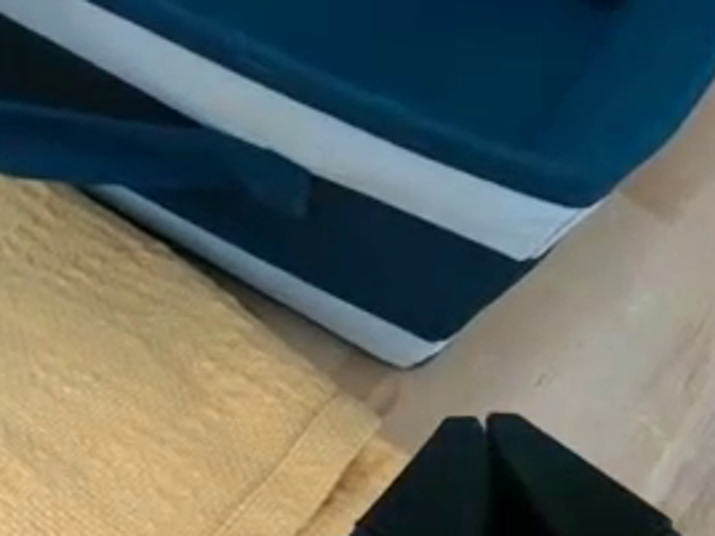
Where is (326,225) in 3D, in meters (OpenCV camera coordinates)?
(-0.008, -0.011, 0.226)

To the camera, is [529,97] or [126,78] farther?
[529,97]

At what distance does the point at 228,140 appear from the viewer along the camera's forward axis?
0.676 feet

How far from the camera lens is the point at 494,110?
364mm

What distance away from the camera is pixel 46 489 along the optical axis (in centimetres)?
20.4

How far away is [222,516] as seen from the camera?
20.8 centimetres

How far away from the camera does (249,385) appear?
231 mm

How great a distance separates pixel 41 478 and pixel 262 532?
5.4 centimetres

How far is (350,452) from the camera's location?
0.222 m

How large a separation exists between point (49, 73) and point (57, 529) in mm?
113

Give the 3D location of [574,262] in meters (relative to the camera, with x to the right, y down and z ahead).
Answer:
(0.085, -0.002, 0.338)

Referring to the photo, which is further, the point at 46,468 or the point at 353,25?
the point at 353,25

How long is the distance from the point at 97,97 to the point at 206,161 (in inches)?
1.32

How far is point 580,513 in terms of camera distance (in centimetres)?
7.4

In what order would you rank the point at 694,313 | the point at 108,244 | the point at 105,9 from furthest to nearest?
the point at 694,313, the point at 108,244, the point at 105,9

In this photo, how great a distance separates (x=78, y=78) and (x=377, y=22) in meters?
0.190

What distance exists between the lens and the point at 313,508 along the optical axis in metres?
0.212

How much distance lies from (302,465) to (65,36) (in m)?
0.119

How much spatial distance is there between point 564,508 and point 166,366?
0.169m

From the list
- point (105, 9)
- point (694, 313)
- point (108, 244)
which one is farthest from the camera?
point (694, 313)

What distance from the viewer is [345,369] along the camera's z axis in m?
0.289

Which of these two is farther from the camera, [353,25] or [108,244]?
[353,25]

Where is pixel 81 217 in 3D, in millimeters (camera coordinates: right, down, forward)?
(-80, -15, 254)
